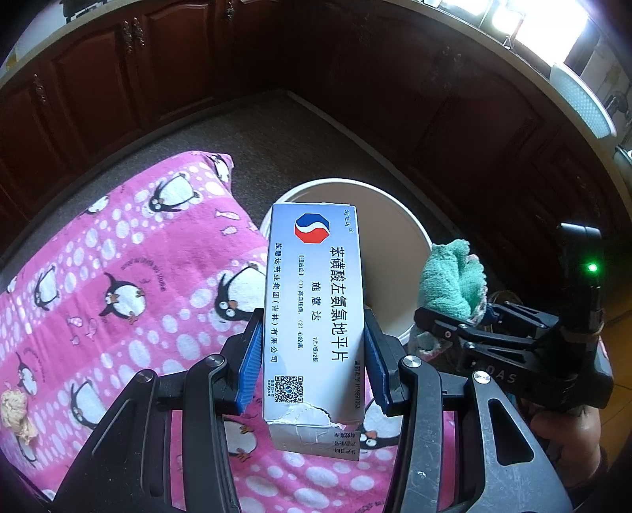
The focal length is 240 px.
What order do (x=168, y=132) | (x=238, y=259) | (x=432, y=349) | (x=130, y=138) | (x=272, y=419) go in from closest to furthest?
(x=272, y=419)
(x=432, y=349)
(x=238, y=259)
(x=130, y=138)
(x=168, y=132)

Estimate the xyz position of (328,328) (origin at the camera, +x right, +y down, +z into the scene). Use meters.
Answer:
(0.007, 0.031, 0.103)

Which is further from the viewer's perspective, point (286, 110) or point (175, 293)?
point (286, 110)

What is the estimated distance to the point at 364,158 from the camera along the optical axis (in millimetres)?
1093

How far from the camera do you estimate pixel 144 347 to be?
15.1 centimetres

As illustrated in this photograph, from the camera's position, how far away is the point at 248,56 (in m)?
0.87

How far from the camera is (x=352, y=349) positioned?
10.0 cm

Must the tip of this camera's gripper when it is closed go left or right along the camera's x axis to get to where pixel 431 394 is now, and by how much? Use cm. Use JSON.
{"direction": "right", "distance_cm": 3.6}

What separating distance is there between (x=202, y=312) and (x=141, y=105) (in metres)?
1.11

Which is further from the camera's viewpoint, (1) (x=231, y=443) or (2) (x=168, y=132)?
(2) (x=168, y=132)

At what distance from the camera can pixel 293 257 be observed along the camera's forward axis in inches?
4.56

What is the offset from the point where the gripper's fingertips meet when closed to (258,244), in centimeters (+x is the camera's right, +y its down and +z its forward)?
(-4.8, -4.7, 8.2)

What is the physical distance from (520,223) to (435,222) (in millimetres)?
401

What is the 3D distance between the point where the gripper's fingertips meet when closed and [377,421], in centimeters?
9.7

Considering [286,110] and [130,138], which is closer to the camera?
[130,138]

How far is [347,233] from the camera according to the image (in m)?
0.12

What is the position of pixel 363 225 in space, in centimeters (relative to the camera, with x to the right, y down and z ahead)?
(9.4, -6.1, 44.3)

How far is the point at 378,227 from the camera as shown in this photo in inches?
16.89

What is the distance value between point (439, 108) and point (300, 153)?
0.64 meters

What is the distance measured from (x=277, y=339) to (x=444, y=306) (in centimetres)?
13.9

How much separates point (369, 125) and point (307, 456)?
1.17m

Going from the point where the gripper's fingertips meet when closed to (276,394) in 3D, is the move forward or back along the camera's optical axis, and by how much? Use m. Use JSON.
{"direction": "back", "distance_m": 0.039}

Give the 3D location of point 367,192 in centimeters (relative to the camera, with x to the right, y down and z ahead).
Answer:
(9.0, -10.8, 38.2)

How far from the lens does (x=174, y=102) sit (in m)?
0.83

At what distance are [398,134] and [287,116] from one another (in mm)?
618

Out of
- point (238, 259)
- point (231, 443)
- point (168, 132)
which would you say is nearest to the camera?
point (231, 443)

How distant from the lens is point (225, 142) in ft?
3.29
